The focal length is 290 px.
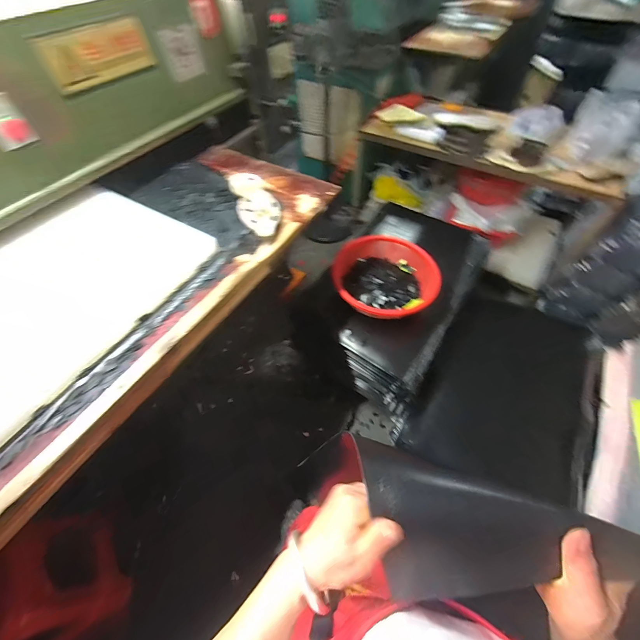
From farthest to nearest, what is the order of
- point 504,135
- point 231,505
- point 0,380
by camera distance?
point 231,505, point 504,135, point 0,380

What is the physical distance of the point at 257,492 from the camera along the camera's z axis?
1.369 m

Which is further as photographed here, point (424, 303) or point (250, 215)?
point (424, 303)

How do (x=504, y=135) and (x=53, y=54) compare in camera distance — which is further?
(x=504, y=135)

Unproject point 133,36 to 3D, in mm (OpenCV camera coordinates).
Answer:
(-460, -698, 702)

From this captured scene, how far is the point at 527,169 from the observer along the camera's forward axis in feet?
3.786

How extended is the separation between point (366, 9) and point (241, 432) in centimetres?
194.5

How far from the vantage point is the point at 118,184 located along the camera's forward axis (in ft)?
3.044

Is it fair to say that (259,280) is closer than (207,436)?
Yes

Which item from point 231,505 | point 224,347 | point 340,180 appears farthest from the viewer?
point 340,180

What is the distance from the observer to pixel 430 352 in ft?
3.477

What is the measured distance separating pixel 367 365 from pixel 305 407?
50.6 centimetres

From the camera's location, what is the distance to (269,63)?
3.318 feet

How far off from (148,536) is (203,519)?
8.30 inches

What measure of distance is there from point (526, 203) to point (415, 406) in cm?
133.2

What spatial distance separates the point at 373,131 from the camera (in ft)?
4.919

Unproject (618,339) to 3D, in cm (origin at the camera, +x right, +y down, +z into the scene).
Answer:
(140.3, 9.0, 134.0)

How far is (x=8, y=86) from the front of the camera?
2.228 ft

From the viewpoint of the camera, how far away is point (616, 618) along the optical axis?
20.5cm

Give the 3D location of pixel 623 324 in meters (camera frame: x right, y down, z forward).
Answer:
(1.388, 0.022, 1.302)

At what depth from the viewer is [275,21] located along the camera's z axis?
95.4 cm

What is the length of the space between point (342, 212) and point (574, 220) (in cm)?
144.0

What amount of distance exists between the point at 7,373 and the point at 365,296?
1.012 metres
